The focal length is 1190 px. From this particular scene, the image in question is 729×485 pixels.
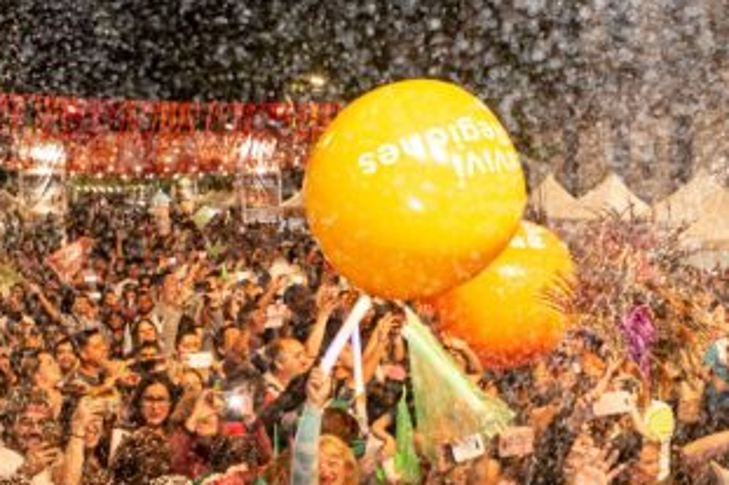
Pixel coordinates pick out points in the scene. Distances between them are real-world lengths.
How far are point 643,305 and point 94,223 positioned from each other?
60.1 feet

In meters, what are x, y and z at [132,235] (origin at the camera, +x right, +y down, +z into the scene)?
(-3.80, -0.10, 20.02)

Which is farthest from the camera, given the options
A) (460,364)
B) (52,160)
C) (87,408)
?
(52,160)

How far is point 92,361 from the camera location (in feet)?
22.4

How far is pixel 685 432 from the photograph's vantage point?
524 cm

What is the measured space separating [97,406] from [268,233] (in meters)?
16.0

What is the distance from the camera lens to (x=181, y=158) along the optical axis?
26673mm

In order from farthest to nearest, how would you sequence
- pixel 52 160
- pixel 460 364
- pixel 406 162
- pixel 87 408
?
pixel 52 160 → pixel 460 364 → pixel 87 408 → pixel 406 162

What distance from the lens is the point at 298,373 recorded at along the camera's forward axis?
15.8ft

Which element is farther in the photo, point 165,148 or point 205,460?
point 165,148

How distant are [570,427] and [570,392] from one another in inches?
38.3

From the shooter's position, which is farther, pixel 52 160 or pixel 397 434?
pixel 52 160

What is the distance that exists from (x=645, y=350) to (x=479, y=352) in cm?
88

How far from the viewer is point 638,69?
2705cm

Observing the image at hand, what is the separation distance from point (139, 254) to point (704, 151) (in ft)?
41.1

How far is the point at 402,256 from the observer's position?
4011 mm

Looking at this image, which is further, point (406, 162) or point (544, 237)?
point (544, 237)

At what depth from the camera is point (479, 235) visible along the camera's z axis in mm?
4049

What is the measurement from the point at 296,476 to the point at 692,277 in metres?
6.48

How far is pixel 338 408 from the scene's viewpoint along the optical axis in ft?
13.6

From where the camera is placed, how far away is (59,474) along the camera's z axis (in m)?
4.49

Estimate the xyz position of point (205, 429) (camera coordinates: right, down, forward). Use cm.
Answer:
(-59, 70, 444)

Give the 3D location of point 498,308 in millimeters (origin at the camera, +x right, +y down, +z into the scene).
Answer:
(600, 295, 5317)
